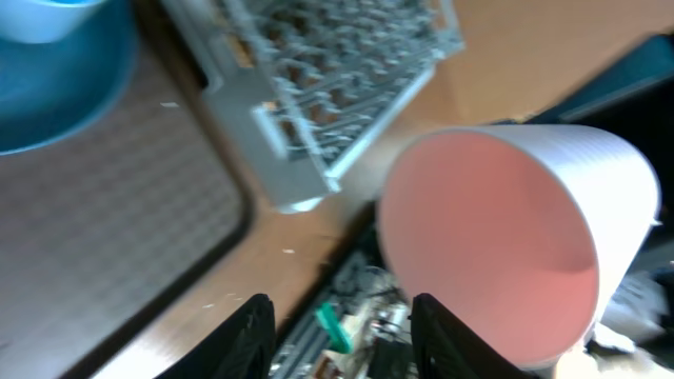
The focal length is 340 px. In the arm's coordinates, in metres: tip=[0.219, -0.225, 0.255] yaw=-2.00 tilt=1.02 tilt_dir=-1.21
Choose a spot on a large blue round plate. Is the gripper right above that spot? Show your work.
Large blue round plate: at (64, 77)
Where the gripper would land: (82, 272)
Offset right in the image ≈ -0.033 m
Offset up in the image ≈ 0.147 m
Image right, in the arm's axes = (cos(yaw), sin(yaw)) = (cos(-2.00), sin(-2.00)) = (-0.416, -0.909)
Image up, in the arm's axes = (-sin(yaw), cos(yaw)) = (0.909, -0.416)
Move = offset right × image right + offset up × image up = -0.033 × (-0.416, -0.909) + 0.147 × (0.909, -0.416) = (0.147, -0.031) m
New position = tip + move = (0.219, -0.225) + (0.147, -0.031) = (0.366, -0.256) m
Length of the move = √(0.147² + (-0.031)²) = 0.150 m
Lined up (within 0.02 m)? 0.150 ≥ 0.02, so no
